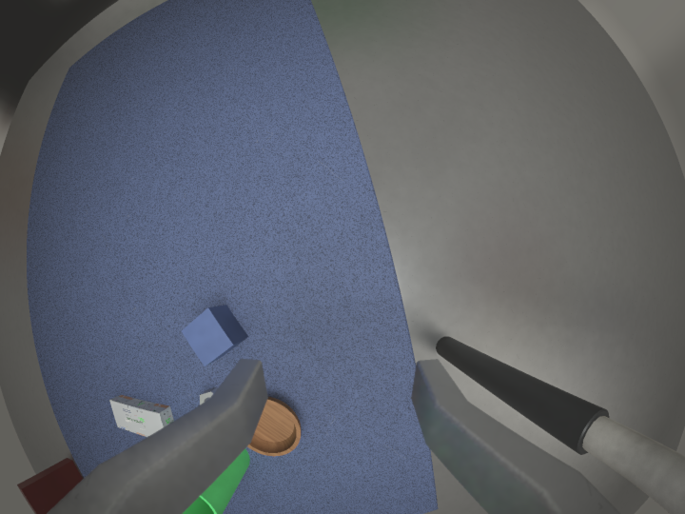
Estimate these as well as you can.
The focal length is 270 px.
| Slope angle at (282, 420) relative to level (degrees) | 0 |
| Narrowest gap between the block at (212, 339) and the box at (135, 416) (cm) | 12 |
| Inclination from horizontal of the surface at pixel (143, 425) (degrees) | 0 |
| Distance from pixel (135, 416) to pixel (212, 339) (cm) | 20 |
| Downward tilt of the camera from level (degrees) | 84 |
